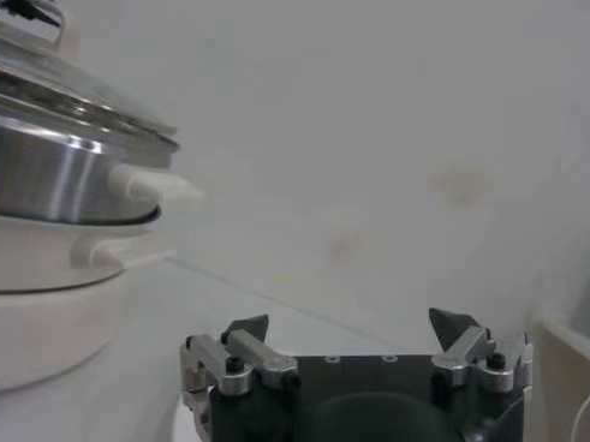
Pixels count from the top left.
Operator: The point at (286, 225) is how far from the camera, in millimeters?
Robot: Roughly 712 mm.
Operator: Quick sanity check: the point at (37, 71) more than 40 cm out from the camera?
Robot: No
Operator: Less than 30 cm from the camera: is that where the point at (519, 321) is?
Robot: No
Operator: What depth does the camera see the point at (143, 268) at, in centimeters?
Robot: The point at (143, 268) sits about 65.7 cm away.
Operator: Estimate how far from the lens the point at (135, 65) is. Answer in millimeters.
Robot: Its depth is about 698 mm.
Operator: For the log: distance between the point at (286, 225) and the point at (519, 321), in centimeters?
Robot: Around 47.8 cm.
